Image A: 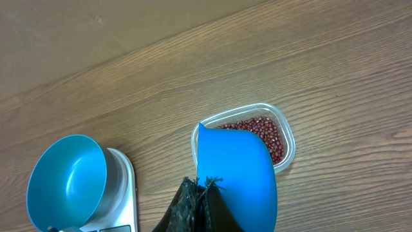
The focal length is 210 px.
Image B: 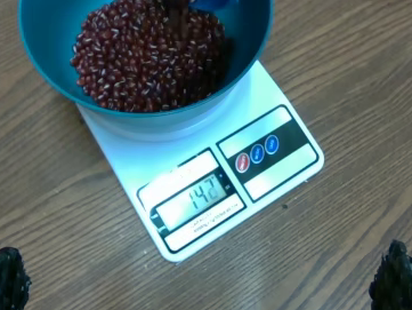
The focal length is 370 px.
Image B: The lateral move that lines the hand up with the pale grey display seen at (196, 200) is 1 cm left.
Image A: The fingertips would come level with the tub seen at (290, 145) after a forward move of 20 cm.
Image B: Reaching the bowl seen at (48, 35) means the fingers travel 11 cm left, 2 cm up and 20 cm forward.
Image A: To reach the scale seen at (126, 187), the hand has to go left.
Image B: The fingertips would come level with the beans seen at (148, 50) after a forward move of 21 cm.
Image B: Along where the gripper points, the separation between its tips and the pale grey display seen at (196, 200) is 17 cm.
